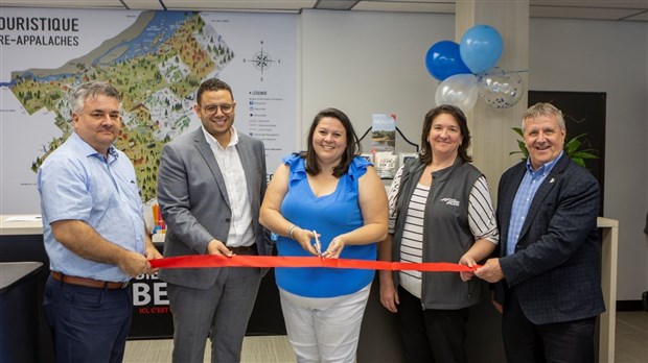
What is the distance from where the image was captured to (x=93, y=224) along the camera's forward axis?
221 centimetres

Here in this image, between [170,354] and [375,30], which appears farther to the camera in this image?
[375,30]

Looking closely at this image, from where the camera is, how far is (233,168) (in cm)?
257

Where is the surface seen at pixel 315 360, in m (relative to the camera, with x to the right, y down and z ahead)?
(-0.04, 0.77, 2.50)

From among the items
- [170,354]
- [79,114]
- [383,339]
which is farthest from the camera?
[170,354]

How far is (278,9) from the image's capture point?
5.31m

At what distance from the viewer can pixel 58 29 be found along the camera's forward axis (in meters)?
5.23

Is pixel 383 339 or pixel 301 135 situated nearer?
pixel 383 339

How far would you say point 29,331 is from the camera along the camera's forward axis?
2.55 meters

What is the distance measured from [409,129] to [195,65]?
2.10 m

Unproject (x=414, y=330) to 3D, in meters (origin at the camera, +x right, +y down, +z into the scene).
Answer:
(0.41, 0.67, 2.62)

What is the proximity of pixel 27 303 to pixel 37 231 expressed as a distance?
1.21m

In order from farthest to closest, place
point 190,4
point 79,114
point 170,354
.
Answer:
point 190,4 > point 170,354 > point 79,114

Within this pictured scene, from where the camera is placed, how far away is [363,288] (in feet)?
8.07

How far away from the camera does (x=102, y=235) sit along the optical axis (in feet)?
7.32

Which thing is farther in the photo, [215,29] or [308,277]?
[215,29]

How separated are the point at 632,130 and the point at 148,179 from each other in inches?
185

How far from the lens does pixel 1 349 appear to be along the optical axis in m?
2.24

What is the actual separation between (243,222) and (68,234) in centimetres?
73

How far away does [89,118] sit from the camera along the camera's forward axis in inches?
87.6

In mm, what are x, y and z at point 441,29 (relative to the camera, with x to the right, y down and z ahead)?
(1113, -1439, 5500)

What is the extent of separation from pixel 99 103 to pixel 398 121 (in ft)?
12.0

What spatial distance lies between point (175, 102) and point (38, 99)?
121 cm
